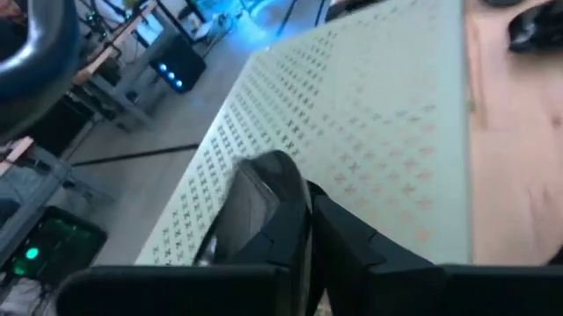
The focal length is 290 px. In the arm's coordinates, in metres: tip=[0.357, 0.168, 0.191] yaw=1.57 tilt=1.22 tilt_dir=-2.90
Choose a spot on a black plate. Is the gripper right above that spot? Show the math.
Black plate: pixel (262, 188)
Where the gripper would land: (359, 258)
Error right in the image: about -0.019 m
Error up in the image: about 0.015 m
Image right, in the arm's axes = (cos(yaw), sin(yaw)) = (cos(1.57), sin(1.57)) = (0.001, 1.000)
Image up, in the arm's axes = (-sin(yaw), cos(yaw)) = (-1.000, 0.001)
Move = error right * image right + error up * image up = -0.019 * (0.001, 1.000) + 0.015 * (-1.000, 0.001) = (-0.015, -0.019) m
New position = tip + move = (0.357, 0.168) + (-0.015, -0.019) = (0.342, 0.149) m
Length of the move = sqrt((-0.015)^2 + (-0.019)^2) = 0.024 m
Lined up (within 0.02 m)? 0.024 >= 0.02, so no
